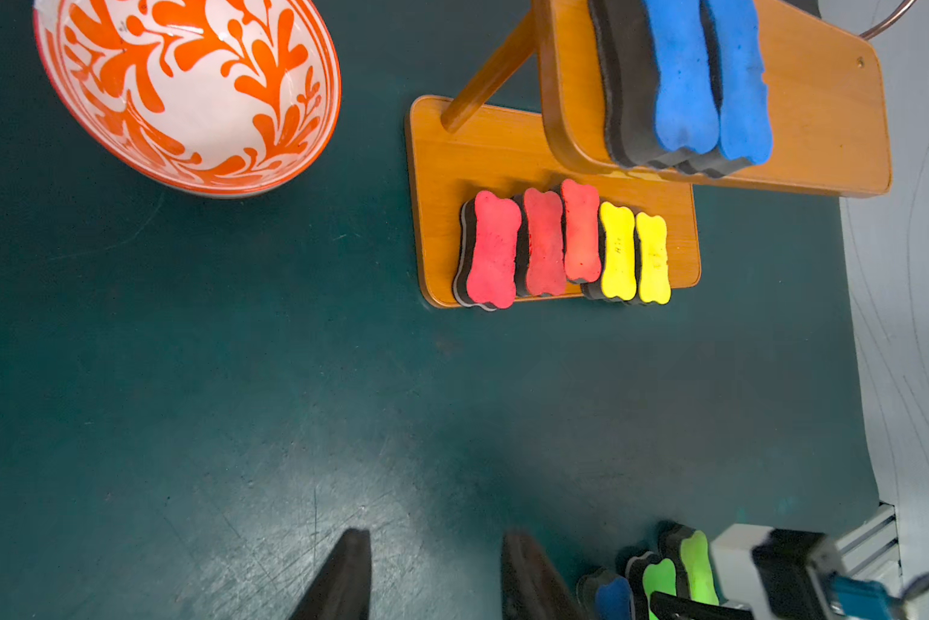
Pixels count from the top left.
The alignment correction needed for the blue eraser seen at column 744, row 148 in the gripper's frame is 12 cm to the right and 7 cm up.
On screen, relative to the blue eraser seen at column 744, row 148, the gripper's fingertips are lower.
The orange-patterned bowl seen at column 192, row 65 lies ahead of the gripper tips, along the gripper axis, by 18 cm.
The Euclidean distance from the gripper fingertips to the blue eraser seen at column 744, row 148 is 18 cm.
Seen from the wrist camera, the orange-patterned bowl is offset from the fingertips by 13 cm to the left.
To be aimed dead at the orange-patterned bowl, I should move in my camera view up.
